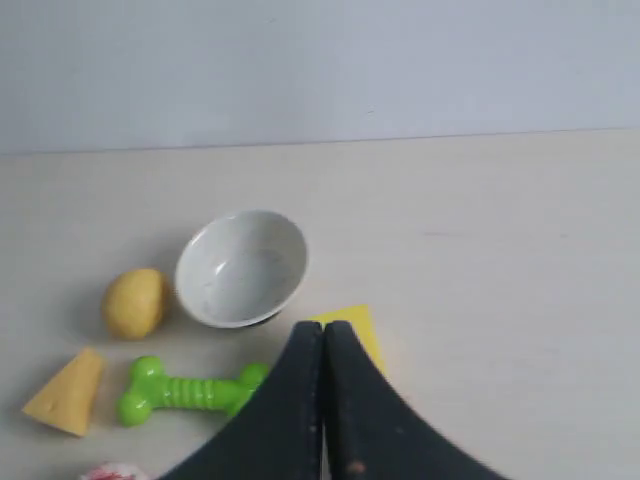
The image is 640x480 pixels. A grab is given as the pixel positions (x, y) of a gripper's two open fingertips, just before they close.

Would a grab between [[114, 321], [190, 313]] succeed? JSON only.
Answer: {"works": false, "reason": "blocked"}

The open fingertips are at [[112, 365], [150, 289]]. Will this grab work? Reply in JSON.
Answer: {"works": false, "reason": "finger_hits_object"}

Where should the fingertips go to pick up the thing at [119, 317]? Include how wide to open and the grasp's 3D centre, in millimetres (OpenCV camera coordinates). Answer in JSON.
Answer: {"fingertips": [[107, 342], [171, 271]], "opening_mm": 87, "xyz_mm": [-175, 84, 487]}

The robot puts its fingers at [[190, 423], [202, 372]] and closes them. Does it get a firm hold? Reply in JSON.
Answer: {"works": true}

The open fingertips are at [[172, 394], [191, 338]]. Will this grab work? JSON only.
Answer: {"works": false, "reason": "finger_hits_object"}

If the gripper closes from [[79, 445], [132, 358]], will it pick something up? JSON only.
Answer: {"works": false, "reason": "slips"}

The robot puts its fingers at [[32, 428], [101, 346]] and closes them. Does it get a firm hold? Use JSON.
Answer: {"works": true}

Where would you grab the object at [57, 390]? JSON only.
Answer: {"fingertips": [[64, 445], [103, 348]]}

